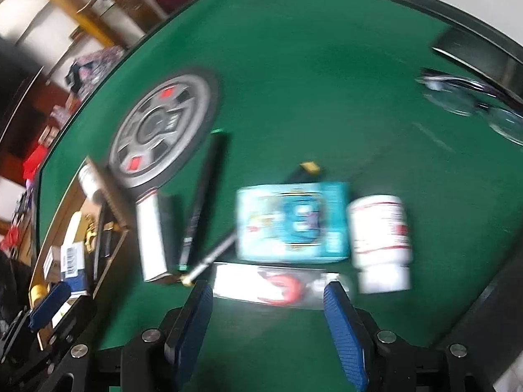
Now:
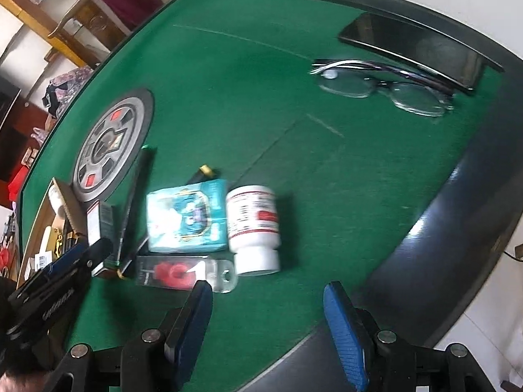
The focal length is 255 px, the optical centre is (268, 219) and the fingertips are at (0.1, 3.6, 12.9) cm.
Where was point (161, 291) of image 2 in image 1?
[251, 306]
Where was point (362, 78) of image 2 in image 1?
[464, 96]
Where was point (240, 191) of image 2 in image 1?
[377, 200]
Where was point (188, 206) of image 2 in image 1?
[299, 209]
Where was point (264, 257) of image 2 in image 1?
[399, 276]
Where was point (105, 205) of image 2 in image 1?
[162, 195]
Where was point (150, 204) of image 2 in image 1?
[243, 201]
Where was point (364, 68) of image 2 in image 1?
[470, 87]
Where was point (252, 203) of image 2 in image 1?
[391, 215]
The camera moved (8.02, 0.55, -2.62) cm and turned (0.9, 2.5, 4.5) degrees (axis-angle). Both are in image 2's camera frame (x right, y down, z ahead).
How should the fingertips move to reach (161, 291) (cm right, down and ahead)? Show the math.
Same point in image 1: (251, 306)
Lens distortion: too large to triangulate
Depth by eye ≈ 22.3 cm
Right of the camera ≈ -10.2 cm
Down from the camera ≈ 6.9 cm
From the fingertips = (right, down, depth) - fingertips = (-10.2, 6.9, 22.3) - (0.1, 3.6, 12.9) = (-10.3, 3.3, 9.4) cm
Would closing now pinch that exact spot? no
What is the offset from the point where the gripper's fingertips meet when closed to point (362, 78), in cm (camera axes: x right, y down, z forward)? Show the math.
Same point in image 1: (464, 96)
Lens distortion: too large to triangulate
Depth by eye ≈ 21.0 cm
Right of the camera ≈ 9.2 cm
Down from the camera ≈ -13.8 cm
From the fingertips = (right, down, depth) - fingertips = (9.2, -13.8, 21.0) - (0.1, 3.6, 12.9) = (9.1, -17.4, 8.1) cm
Would closing now pinch that exact spot? no
